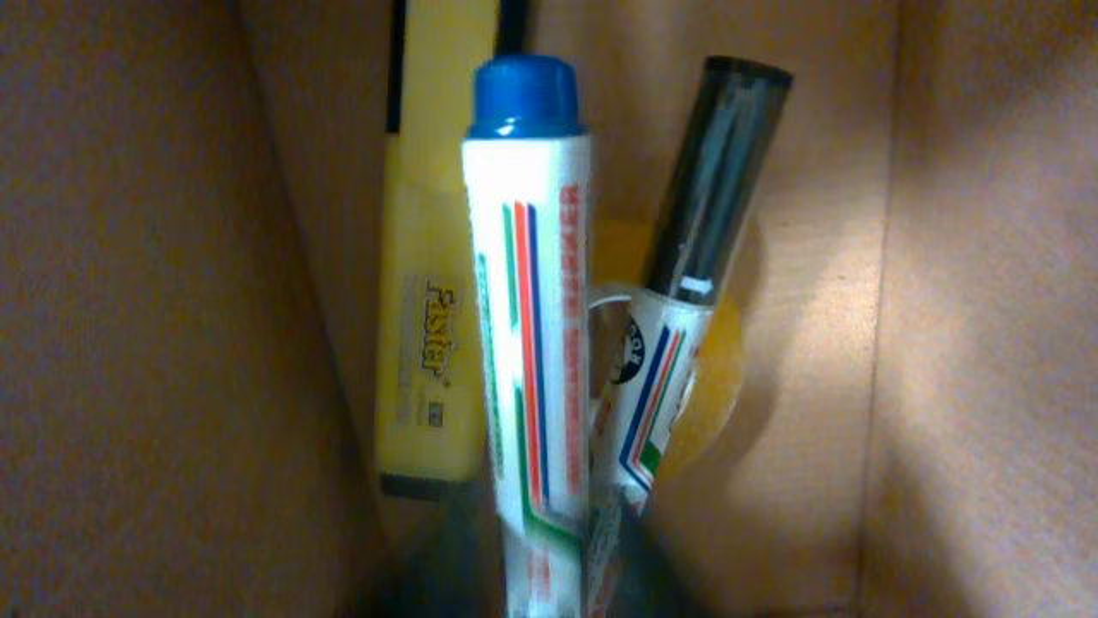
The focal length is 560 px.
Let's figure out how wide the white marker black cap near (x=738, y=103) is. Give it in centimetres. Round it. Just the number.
1
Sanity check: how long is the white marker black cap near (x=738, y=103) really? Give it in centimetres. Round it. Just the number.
3
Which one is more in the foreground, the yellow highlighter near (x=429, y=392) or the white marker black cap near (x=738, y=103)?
white marker black cap
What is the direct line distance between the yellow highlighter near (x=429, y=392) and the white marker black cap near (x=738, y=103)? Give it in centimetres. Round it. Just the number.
9
